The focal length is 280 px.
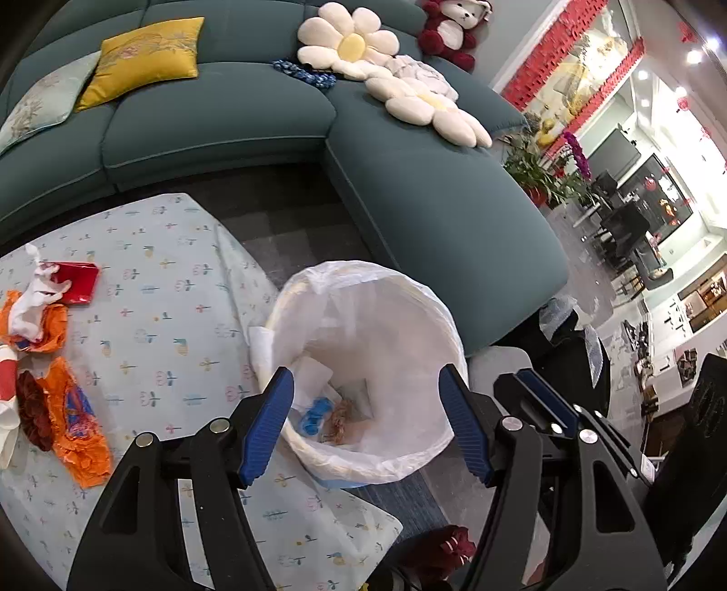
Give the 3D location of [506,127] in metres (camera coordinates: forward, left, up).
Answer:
(1.050, -0.689, 0.812)

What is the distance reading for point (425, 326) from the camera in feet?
1.239

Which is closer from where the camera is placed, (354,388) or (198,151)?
(354,388)

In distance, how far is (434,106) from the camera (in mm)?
798

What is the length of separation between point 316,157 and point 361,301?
0.673 m

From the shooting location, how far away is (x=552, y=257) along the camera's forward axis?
0.768 meters

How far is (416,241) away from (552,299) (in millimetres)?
671

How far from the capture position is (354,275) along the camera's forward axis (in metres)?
0.338

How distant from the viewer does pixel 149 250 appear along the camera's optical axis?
271 millimetres

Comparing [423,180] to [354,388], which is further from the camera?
[423,180]

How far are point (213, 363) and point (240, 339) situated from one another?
4.0 cm

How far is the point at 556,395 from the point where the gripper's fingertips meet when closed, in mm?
120

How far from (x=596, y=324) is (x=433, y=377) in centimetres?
294.5

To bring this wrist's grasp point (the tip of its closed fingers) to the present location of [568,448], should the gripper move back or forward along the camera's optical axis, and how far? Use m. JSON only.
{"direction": "back", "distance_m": 0.062}

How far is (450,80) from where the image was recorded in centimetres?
109.7

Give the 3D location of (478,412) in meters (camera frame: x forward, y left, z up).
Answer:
(0.086, -0.040, -0.041)

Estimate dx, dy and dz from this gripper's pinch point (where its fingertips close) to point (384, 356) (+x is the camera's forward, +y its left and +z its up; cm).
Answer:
(32.6, -3.4, -6.7)

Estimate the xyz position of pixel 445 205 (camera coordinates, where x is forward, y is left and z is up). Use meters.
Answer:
(0.609, -0.188, 0.208)

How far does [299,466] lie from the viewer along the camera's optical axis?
23.2 cm

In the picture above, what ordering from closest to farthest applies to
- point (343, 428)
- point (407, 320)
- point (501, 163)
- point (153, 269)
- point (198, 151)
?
point (153, 269), point (407, 320), point (343, 428), point (198, 151), point (501, 163)

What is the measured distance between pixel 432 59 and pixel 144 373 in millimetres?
1797

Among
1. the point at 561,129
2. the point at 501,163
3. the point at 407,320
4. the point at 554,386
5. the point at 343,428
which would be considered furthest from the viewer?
the point at 561,129

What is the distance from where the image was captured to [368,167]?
0.656 metres

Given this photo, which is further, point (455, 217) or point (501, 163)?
point (501, 163)

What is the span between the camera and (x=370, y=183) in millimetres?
649

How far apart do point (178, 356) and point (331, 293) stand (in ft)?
0.643

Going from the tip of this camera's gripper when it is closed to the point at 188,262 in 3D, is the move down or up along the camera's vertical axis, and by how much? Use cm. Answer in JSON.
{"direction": "up", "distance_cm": 7.4}
